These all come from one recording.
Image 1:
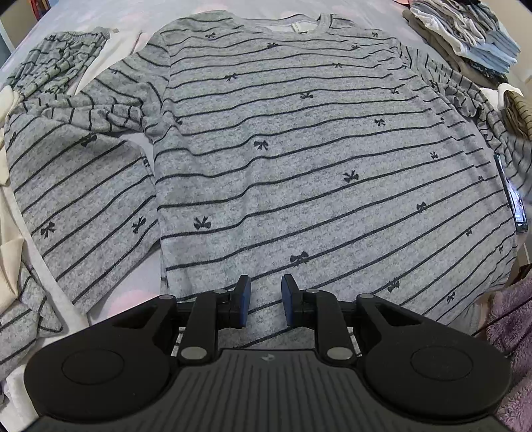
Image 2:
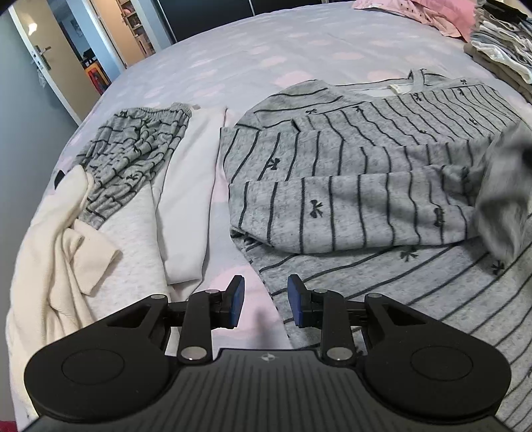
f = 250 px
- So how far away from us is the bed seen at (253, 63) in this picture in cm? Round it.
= 51
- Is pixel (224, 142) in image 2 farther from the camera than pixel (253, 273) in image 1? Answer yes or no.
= yes
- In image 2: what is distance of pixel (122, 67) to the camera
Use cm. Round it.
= 219
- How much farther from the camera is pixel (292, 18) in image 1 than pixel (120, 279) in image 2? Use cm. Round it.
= 16
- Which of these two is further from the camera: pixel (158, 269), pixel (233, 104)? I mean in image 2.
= pixel (233, 104)
